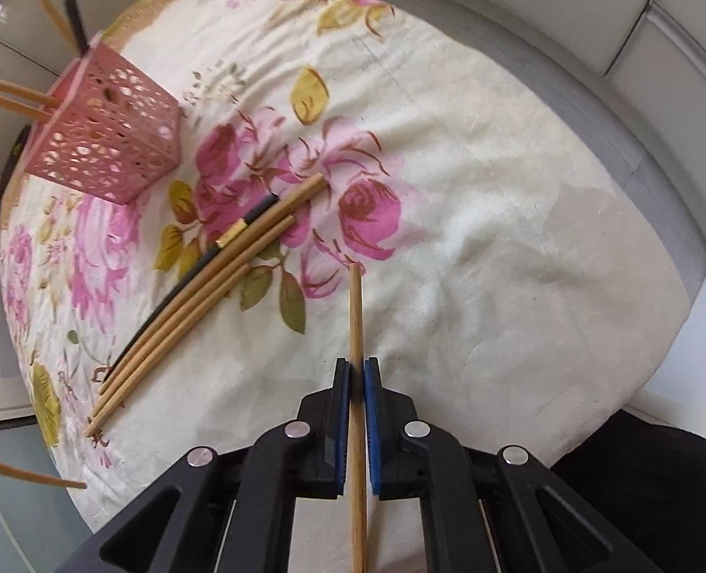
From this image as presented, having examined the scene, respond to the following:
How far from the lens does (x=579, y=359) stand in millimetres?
115

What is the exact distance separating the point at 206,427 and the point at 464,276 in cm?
16.2

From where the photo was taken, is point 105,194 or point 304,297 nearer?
point 304,297

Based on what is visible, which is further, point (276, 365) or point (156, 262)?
point (156, 262)

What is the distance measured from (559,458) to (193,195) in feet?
0.83

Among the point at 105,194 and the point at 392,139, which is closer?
the point at 392,139

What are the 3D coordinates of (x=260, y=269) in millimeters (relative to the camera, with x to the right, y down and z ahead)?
(-48, -9, 157)

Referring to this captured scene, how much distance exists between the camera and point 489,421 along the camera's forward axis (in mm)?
123

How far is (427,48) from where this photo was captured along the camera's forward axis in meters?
0.15

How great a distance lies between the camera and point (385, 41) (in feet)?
0.51

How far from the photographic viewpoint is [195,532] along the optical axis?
0.04m

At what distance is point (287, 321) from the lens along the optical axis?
0.15 m

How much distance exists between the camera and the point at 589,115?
1.324 feet

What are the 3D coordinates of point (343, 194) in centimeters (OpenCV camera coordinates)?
(-0.5, -4.5, 14.9)

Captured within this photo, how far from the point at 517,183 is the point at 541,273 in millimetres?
44

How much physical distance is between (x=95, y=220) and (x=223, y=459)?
0.26 m

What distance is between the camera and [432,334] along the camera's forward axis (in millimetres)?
134
